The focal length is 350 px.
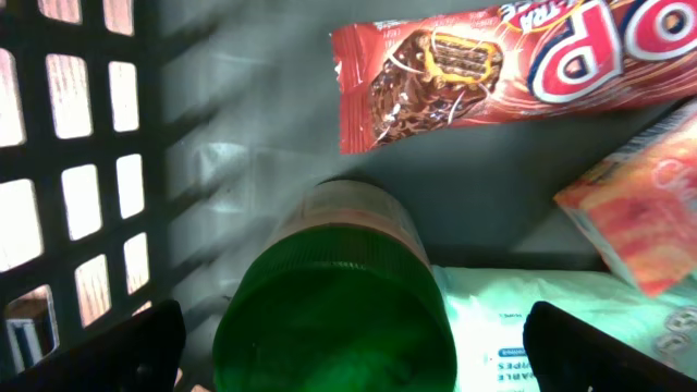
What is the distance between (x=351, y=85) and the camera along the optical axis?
0.144m

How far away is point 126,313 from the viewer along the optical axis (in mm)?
151

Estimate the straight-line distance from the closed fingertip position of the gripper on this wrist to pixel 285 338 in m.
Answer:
0.018

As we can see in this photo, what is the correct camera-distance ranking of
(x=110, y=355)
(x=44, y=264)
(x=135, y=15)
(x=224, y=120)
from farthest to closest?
(x=224, y=120), (x=135, y=15), (x=44, y=264), (x=110, y=355)

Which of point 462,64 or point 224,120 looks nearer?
point 462,64

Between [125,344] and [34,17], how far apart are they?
0.094 meters

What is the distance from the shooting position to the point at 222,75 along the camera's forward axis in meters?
0.153

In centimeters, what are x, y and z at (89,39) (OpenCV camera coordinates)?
(-8.6, -5.2, 11.6)

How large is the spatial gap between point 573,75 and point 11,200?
7.44 inches

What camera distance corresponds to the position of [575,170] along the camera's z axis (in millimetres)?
160

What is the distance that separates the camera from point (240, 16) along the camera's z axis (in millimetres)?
146

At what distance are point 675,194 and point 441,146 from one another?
89 mm

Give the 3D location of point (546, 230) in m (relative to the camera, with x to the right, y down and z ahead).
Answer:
(0.093, 0.016, 0.168)

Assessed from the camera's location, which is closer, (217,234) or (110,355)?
(110,355)

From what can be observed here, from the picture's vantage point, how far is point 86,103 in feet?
0.388

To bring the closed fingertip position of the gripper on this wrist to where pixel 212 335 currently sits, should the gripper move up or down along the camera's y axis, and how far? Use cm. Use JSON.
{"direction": "down", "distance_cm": 4.3}

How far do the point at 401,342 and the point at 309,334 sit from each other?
0.022 m

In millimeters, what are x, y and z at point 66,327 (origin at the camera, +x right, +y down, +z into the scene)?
(-100, 46, 122)

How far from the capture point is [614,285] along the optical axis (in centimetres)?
15.8

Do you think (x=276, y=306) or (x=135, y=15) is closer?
(x=276, y=306)

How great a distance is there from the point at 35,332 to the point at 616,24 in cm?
22.2

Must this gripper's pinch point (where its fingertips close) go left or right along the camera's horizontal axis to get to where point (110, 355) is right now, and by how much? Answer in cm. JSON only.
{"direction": "left", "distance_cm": 4.8}

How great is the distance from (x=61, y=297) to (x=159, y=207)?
0.053 metres

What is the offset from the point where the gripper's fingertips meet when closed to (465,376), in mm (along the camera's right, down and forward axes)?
(55, 51, 69)

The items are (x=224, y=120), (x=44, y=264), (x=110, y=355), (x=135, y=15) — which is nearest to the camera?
(x=110, y=355)

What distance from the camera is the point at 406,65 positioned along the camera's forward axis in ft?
0.441

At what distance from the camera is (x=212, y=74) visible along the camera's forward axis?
15.3 cm
